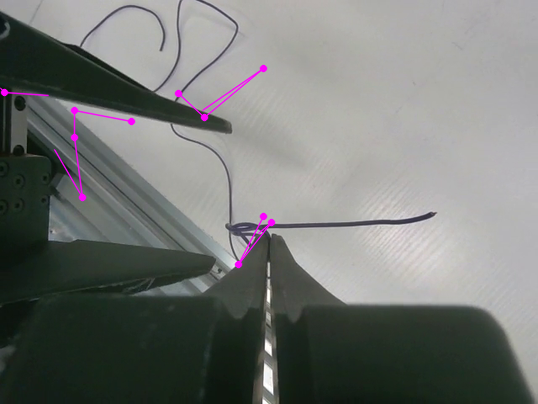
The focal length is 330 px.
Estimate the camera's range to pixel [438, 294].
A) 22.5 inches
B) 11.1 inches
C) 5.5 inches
B

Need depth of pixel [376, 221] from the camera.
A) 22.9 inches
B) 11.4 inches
B

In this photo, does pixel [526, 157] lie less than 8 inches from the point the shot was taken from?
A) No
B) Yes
A

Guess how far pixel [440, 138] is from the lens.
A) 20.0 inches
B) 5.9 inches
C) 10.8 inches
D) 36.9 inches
C

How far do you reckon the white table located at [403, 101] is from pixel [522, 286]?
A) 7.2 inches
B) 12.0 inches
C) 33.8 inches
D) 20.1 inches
A

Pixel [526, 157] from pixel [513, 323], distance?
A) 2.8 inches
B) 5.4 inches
B

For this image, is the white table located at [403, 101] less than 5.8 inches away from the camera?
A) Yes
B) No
B

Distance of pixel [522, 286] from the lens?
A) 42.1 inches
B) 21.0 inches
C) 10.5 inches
C

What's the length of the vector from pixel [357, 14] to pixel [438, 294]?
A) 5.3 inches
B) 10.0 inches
B

